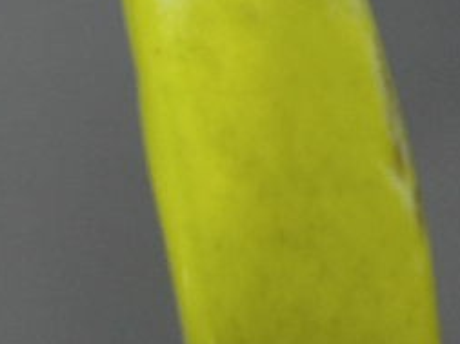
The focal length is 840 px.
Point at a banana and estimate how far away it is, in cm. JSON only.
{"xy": [273, 137], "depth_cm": 12.0}
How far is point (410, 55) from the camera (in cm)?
35.9
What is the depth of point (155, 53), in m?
0.13
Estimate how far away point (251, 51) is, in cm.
12.1
